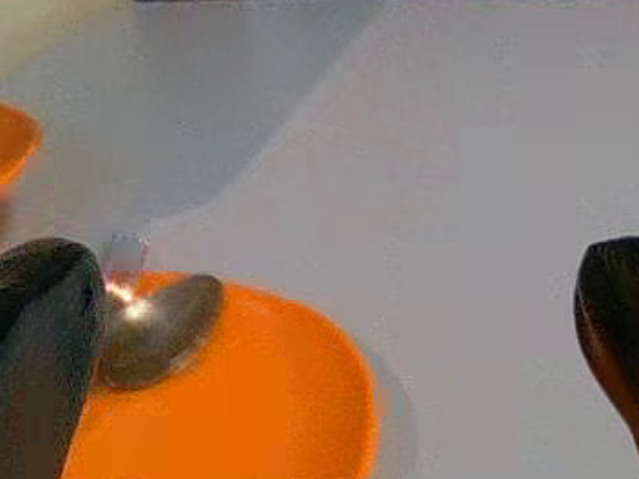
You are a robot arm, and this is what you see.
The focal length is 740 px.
How far is point (310, 356) from where the picture was taken? -> The distance between the lens and point (310, 356) is 26.5 centimeters.
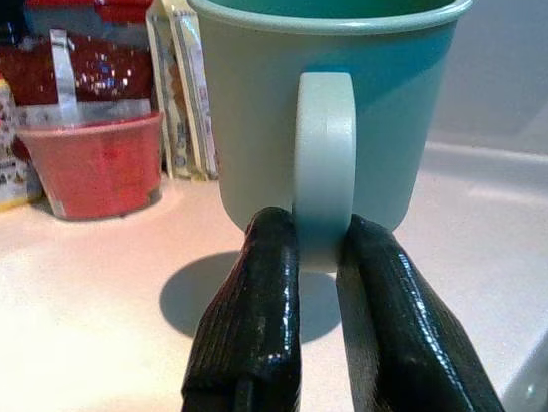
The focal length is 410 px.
How far is point (76, 367) from where the picture was taken? -> The distance between the lens and point (76, 367) is 19.5 centimeters.
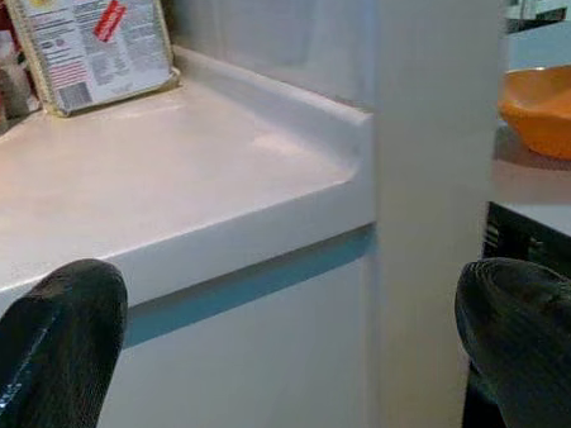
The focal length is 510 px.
How far is point (148, 332) from where the picture was taken? -> The distance between the lens and point (148, 332) is 30.2 centimeters.
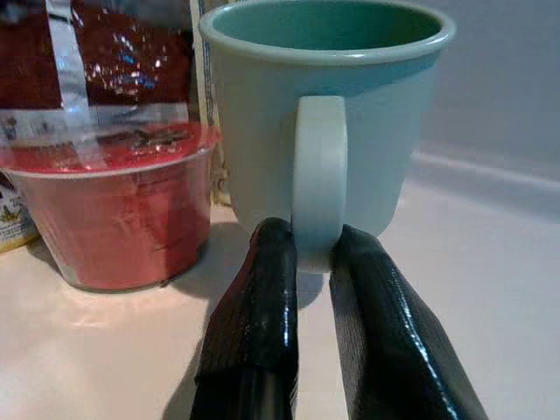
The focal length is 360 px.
How far is point (94, 273) from where the picture was taken? -> The distance between the lens and point (94, 273) is 21.2 centimeters.
